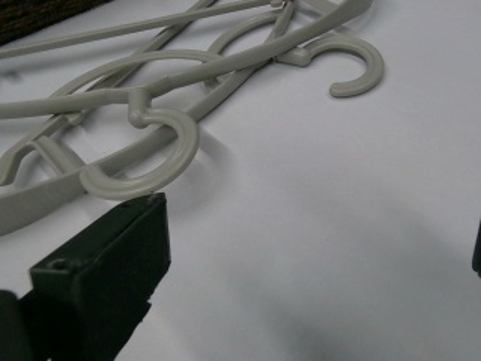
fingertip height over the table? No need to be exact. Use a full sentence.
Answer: The fingertips are 5 centimeters off the table.
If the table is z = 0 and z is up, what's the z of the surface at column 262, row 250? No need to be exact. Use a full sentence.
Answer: Relative to the table, the height of the surface at column 262, row 250 is 0 centimeters.
